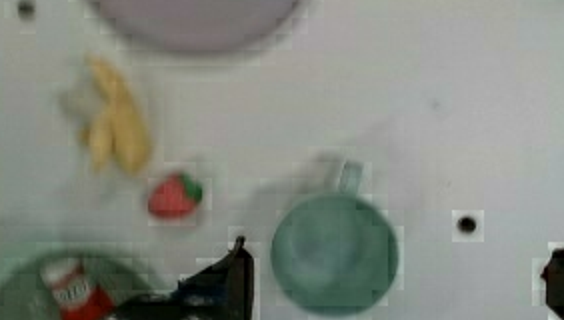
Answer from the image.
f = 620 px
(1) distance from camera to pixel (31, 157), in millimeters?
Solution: 622 millimeters.
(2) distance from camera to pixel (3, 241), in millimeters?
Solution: 622 millimeters.
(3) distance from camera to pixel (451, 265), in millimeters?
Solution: 632 millimeters.
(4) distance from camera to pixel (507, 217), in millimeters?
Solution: 633 millimeters.
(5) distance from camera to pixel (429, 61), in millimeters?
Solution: 639 millimeters.
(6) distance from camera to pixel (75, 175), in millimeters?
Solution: 622 millimeters.
